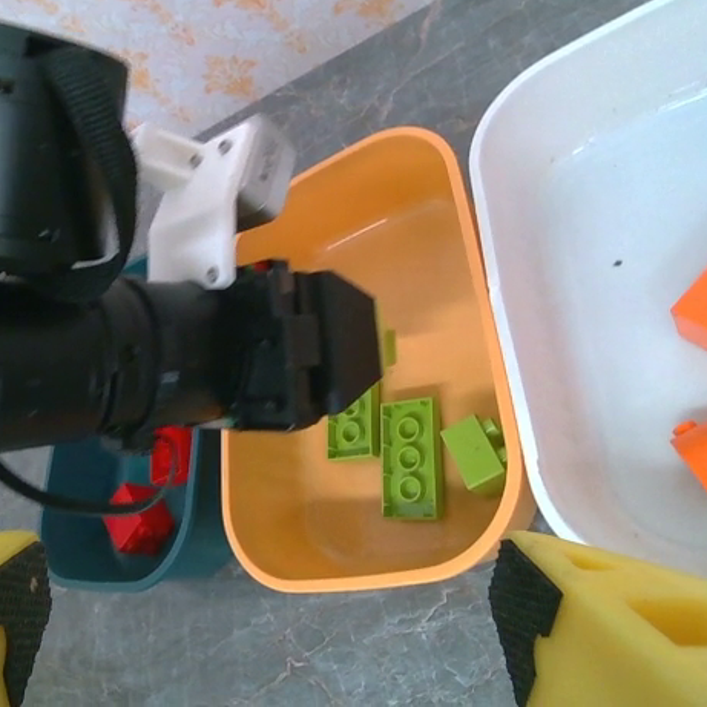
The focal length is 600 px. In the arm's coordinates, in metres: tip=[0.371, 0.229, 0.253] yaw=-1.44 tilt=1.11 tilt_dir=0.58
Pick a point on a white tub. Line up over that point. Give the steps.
White tub: pixel (600, 278)
Where the gripper would land: (632, 614)
Error right in the image ≈ 0.025 m (as if seen from straight overhead; perspective puts the point's pixel left of the landing spot)
Error up in the image ≈ 0.153 m
Image right, in the arm's axes = (cos(yaw), sin(yaw)) = (cos(-1.44), sin(-1.44)) = (0.130, -0.991)
Image up, in the arm's axes = (-sin(yaw), cos(yaw)) = (0.991, 0.130)
Move = error right × image right + error up × image up = 0.025 × (0.130, -0.991) + 0.153 × (0.991, 0.130) = (0.155, -0.005) m
Target = tip + move = (0.371, 0.229) + (0.155, -0.005) = (0.526, 0.224) m
Length of the move = √(0.155² + (-0.005)²) = 0.155 m
Lined up before the move (within 0.02 m)? 0.155 ≥ 0.02, so no
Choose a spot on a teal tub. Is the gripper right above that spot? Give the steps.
Teal tub: pixel (101, 560)
Where the gripper would land: (632, 614)
Error right in the image ≈ -0.343 m
Error up in the image ≈ 0.046 m
Image right, in the arm's axes = (cos(yaw), sin(yaw)) = (cos(-1.44), sin(-1.44)) = (0.130, -0.991)
Image up, in the arm's axes = (-sin(yaw), cos(yaw)) = (0.991, 0.130)
Move = error right × image right + error up × image up = -0.343 × (0.130, -0.991) + 0.046 × (0.991, 0.130) = (0.001, 0.346) m
Target = tip + move = (0.371, 0.229) + (0.001, 0.346) = (0.372, 0.575) m
Length of the move = √(0.001² + 0.346²) = 0.346 m
Lined up (within 0.02 m)? 0.346 ≥ 0.02, so no
